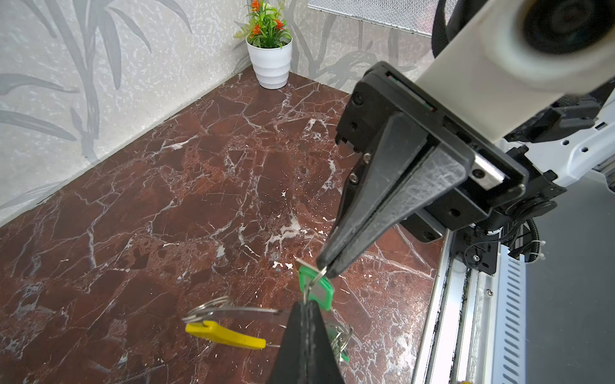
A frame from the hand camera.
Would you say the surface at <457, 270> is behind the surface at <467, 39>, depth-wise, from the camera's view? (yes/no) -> yes
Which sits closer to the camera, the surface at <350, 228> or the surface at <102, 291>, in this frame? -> the surface at <350, 228>
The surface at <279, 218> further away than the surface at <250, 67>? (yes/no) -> no
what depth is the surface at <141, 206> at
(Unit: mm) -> approx. 426 millimeters
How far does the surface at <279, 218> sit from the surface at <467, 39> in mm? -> approx. 369 millimeters
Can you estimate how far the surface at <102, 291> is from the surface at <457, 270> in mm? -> approx. 582 millimeters
